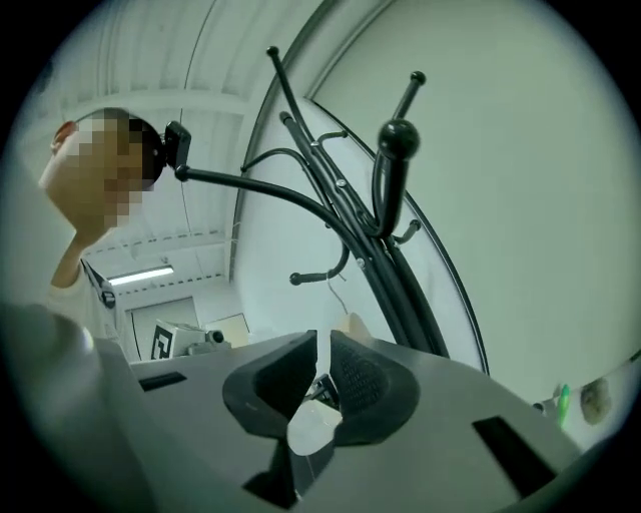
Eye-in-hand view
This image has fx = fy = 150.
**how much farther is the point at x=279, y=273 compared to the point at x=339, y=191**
89.4 centimetres

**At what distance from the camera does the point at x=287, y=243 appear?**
92.9 centimetres

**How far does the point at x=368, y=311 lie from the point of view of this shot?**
51.7 centimetres

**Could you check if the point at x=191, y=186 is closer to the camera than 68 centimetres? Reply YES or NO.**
NO

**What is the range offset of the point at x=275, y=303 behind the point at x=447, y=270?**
86.9 centimetres

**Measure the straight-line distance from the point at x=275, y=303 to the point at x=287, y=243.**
57.6 centimetres

